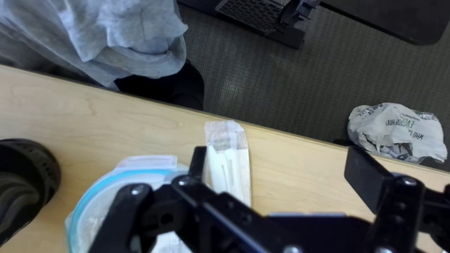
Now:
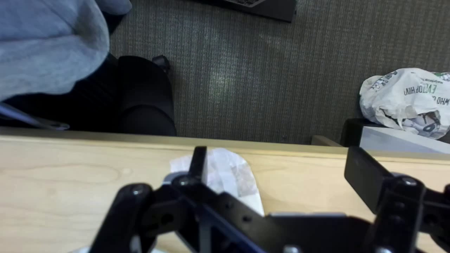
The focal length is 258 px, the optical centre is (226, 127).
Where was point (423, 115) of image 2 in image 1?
[399, 145]
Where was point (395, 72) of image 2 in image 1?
[381, 105]
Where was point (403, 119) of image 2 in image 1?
[381, 146]
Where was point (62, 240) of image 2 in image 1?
[140, 155]
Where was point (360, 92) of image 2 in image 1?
[349, 117]
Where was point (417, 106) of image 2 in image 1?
[394, 137]
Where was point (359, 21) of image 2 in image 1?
[356, 57]
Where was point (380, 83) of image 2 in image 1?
[367, 112]
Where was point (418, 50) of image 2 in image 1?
[405, 90]
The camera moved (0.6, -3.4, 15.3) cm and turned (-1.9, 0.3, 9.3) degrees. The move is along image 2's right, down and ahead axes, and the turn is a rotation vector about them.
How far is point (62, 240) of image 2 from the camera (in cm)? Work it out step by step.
In image 1: (140, 155)
Lens distortion: small
With the camera's turn undone = (140, 155) rotated by (1.9, -0.3, -9.3) degrees = (144, 160)
Disparity in x = 144 - 62 = 82 px
Pixels from centre = 144 - 226 = -82 px
Depth = (focal length × move right - pixels from centre × move ahead) / disparity = (258 × 0.6 - (-82) × 15.3) / 82 = (154.8 - (-1254.6)) / 82 = 1409.4 / 82 = 17.2 cm
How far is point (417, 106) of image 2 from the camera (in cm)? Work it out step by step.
In image 1: (394, 137)
Lens distortion: small
With the camera's turn undone = (394, 137) rotated by (1.9, -0.3, -9.3) degrees = (391, 101)
Disparity in x = 391 - 417 = -26 px
Pixels from centre = 391 - 226 = 165 px
Depth = (focal length × move right - pixels from centre × move ahead) / disparity = (258 × 0.6 - 165 × 15.3) / (-26) = (154.8 - 2524.5) / (-26) = -2369.7 / (-26) = 91.1 cm
